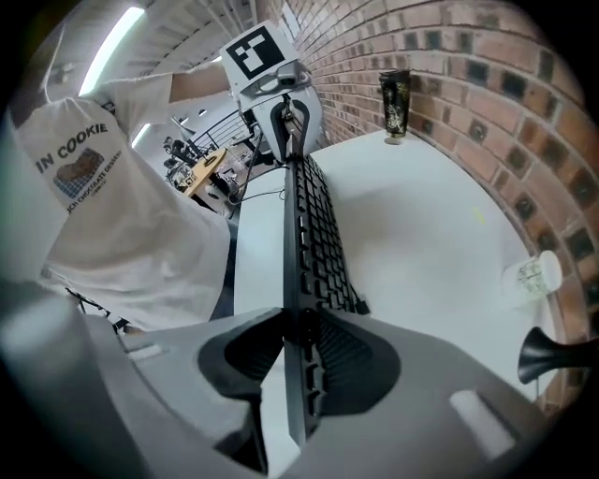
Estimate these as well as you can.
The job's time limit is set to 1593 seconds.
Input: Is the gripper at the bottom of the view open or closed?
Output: Closed on an object
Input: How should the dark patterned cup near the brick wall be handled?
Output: Grip it gently around its sides and keep it upright in case there is something inside.
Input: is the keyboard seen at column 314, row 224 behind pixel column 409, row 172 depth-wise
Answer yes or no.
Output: no
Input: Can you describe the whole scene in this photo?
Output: A wrist or hand-held camera looks along a black keyboard held on edge above a white table beside a brick wall. A second gripper with a black-and-white square marker is at the far end, next to a person in a white T-shirt with a cookie design. A dark patterned cup and a pale container stand near the wall, and more of the room is visible in the background.
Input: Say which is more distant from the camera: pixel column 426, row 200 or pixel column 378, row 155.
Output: pixel column 378, row 155
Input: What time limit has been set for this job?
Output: The time limit is 1593 seconds.
